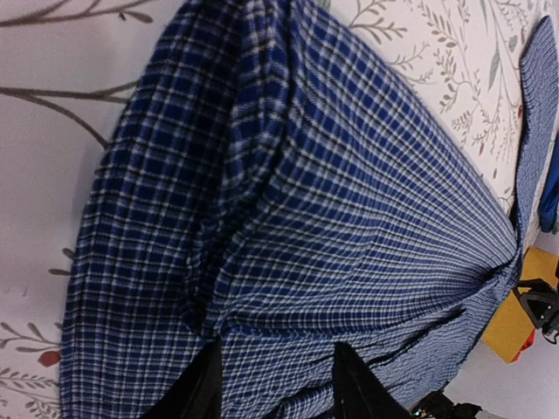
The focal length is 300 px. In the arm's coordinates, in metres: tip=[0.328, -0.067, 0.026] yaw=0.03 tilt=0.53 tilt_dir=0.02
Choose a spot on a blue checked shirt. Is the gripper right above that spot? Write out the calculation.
Blue checked shirt: at (284, 207)
Spot straight below the gripper: (251, 319)
Offset right in the picture ~ 0.009 m
Offset up in the picture ~ 0.051 m
Picture right, in the arm's axes = (cos(yaw), sin(yaw)) = (cos(0.03), sin(0.03)) = (1.000, 0.030)
Picture up, in the arm's axes = (-sin(yaw), cos(yaw)) = (-0.030, 1.000)
Move = offset right * picture right + offset up * picture up = 0.009 * (1.000, 0.030) + 0.051 * (-0.030, 1.000) = (0.007, 0.051) m
New position = tip + move = (0.328, -0.067) + (0.007, 0.051) = (0.335, -0.016) m
Distance to move = sqrt(0.007**2 + 0.051**2) = 0.051 m
Lined up (within 0.02 m)? 0.051 >= 0.02, so no
